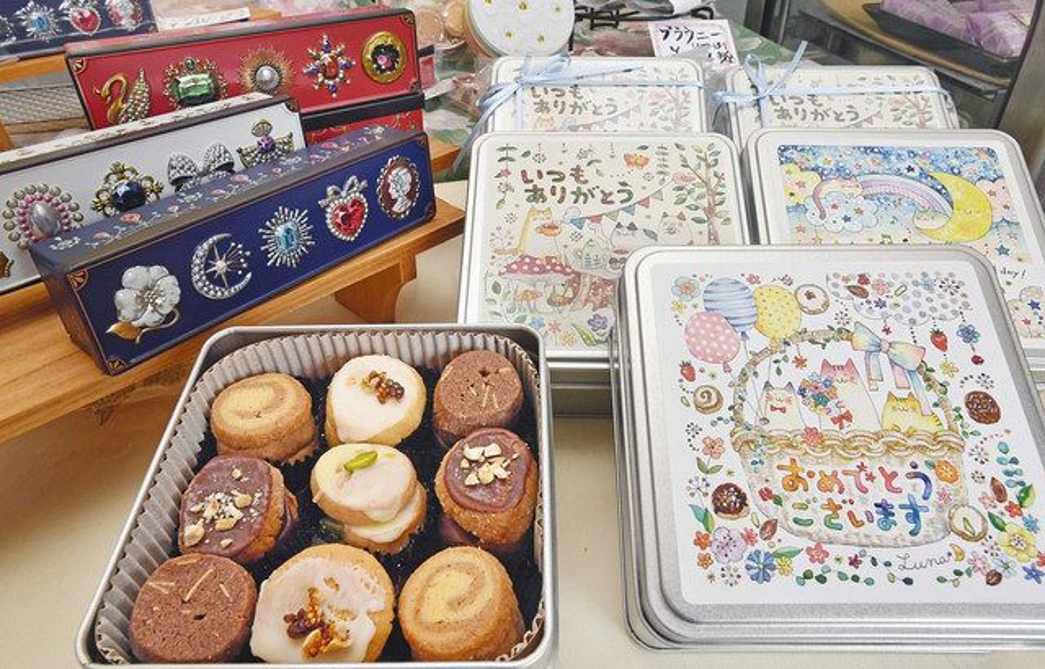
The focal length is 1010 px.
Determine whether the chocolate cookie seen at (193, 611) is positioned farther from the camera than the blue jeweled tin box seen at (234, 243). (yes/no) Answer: No.
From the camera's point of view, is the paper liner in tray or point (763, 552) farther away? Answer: It would be the paper liner in tray.
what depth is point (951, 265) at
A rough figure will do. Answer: 38 cm from the camera.
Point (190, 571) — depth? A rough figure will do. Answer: Close to 31 cm.
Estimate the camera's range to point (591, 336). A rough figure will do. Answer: The depth is 40 cm.
